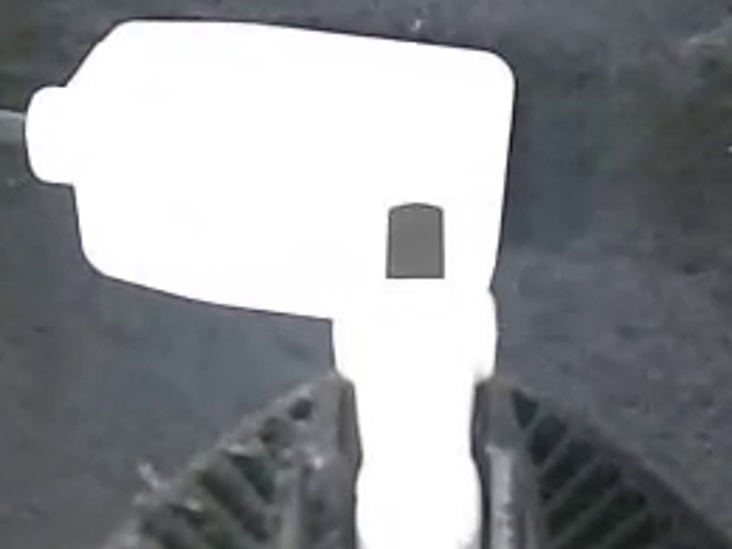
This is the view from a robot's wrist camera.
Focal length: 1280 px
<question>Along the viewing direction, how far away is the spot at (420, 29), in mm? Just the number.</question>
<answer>148</answer>
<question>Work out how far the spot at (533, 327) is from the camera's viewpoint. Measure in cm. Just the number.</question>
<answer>17.3</answer>
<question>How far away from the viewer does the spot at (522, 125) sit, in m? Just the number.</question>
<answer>0.154</answer>
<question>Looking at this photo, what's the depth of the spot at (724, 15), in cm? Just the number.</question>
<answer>14.2</answer>
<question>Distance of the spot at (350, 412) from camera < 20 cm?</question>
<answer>yes</answer>
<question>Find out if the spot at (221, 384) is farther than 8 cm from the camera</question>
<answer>yes</answer>
